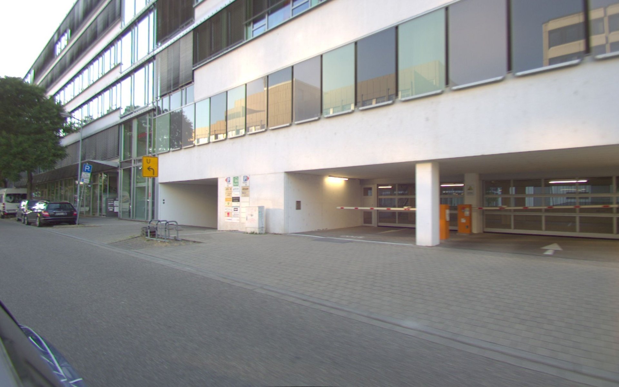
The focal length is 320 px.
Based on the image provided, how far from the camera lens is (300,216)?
12866 millimetres

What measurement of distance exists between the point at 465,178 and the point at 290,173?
282 inches

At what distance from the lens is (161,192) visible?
1945 cm

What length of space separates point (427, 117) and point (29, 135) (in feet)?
95.0

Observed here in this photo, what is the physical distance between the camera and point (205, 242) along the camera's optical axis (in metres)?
9.81

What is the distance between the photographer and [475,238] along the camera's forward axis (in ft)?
34.6

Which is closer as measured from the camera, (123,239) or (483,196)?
(123,239)

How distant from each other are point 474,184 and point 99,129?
2753 centimetres

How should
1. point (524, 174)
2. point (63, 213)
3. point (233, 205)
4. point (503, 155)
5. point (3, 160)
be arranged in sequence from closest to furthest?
point (503, 155) → point (524, 174) → point (233, 205) → point (63, 213) → point (3, 160)

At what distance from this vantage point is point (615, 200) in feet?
33.5

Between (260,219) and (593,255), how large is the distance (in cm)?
964

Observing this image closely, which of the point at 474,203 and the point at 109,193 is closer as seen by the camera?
the point at 474,203

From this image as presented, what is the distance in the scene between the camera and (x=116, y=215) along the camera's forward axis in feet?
84.6

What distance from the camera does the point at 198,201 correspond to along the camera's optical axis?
839 inches

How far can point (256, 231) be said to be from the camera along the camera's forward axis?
12.3 metres

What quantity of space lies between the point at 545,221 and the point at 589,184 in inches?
67.2

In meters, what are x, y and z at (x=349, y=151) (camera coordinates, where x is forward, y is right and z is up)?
(10.29, 1.44, 1.26)

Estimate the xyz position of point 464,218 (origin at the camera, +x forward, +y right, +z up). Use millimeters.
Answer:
(11865, 5877, -922)

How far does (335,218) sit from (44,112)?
23.7 meters

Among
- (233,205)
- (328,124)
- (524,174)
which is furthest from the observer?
(233,205)

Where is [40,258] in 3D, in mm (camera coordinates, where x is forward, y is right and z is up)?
(8068, -6620, -1602)

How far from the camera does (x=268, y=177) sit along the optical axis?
12778mm
